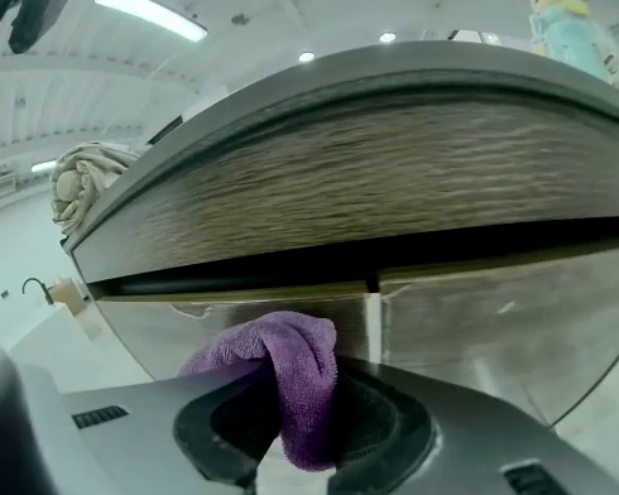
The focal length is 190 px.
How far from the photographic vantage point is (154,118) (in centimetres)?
260.3

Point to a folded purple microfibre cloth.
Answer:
[302,375]

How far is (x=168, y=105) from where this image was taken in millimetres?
2451

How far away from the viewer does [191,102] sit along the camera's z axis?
101.06 inches

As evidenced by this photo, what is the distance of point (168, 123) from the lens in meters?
2.85

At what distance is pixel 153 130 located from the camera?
2.88 meters

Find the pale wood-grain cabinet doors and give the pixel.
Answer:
[507,318]
